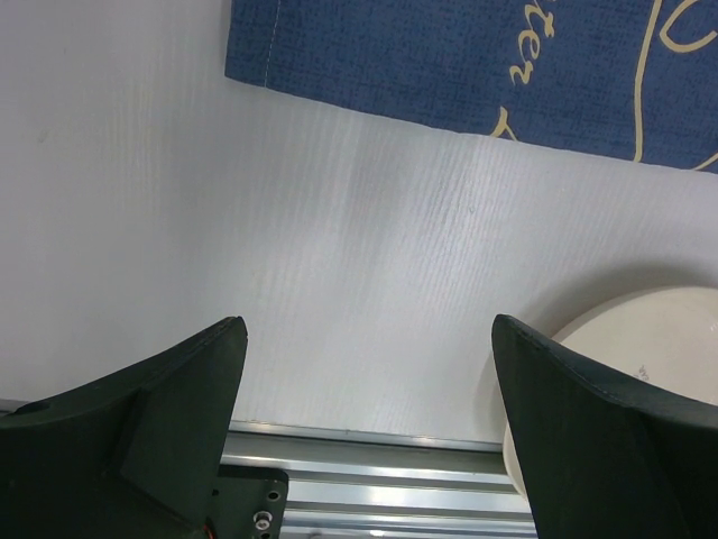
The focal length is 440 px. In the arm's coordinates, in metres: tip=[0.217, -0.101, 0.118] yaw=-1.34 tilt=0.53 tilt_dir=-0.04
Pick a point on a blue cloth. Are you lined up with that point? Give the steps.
Blue cloth: at (609, 78)
Where the gripper would land: (339, 238)
Gap right in the image ≈ 0.144 m
Gap up in the image ≈ 0.083 m
Image right, in the arm's axes = (cos(yaw), sin(yaw)) = (cos(-1.34), sin(-1.34)) = (0.229, -0.973)
Image up, in the arm's axes = (-sin(yaw), cos(yaw)) = (0.973, 0.229)
Move = gap right · image right + gap up · image up = 0.144 · (0.229, -0.973) + 0.083 · (0.973, 0.229) = (0.114, -0.121) m
Goal = tip + move = (0.217, -0.101) + (0.114, -0.121) = (0.331, -0.222) m
Length of the move = √(0.114² + (-0.121)²) = 0.166 m
Lined up (within 0.02 m)? 0.166 ≥ 0.02, so no
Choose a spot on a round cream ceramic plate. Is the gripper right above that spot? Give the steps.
Round cream ceramic plate: at (656, 336)
Where the gripper would land: (339, 238)
Gap right in the image ≈ 0.214 m
Gap up in the image ≈ -0.079 m
Image right, in the arm's axes = (cos(yaw), sin(yaw)) = (cos(-1.34), sin(-1.34)) = (0.229, -0.973)
Image up, in the arm's axes = (-sin(yaw), cos(yaw)) = (0.973, 0.229)
Move = gap right · image right + gap up · image up = 0.214 · (0.229, -0.973) + (-0.079) · (0.973, 0.229) = (-0.028, -0.226) m
Goal = tip + move = (0.217, -0.101) + (-0.028, -0.226) = (0.189, -0.327) m
Length of the move = √((-0.028)² + (-0.226)²) = 0.228 m
Lined up (within 0.02 m)? 0.228 ≥ 0.02, so no
